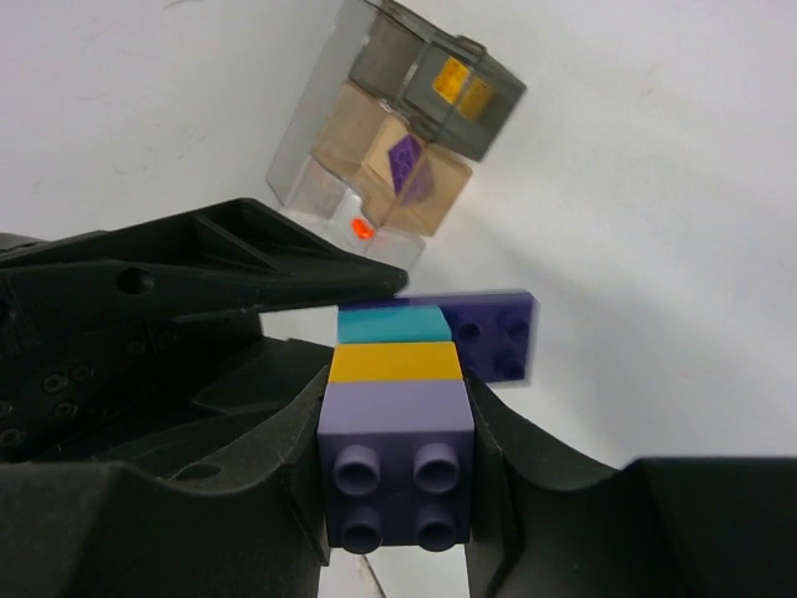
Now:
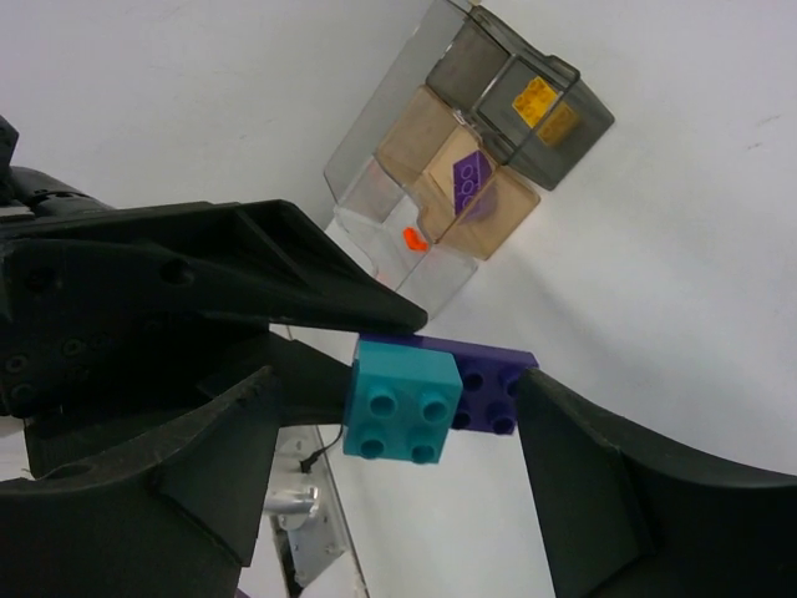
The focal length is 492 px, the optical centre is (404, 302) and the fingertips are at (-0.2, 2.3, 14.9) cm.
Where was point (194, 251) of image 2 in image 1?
[153, 259]
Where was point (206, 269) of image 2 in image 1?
[165, 272]
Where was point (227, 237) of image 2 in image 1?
[189, 243]
